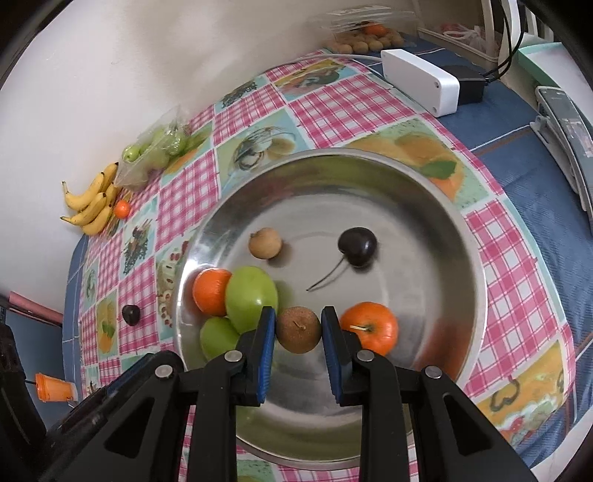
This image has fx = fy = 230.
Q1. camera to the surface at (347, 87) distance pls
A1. Approximately 24.0 centimeters.

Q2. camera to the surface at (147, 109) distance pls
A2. Approximately 34.3 centimeters.

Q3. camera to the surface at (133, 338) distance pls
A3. Approximately 24.1 centimeters.

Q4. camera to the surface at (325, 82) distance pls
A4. Approximately 25.8 centimeters.

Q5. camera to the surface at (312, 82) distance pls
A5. Approximately 27.0 centimeters.

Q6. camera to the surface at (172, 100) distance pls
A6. Approximately 35.1 centimeters.

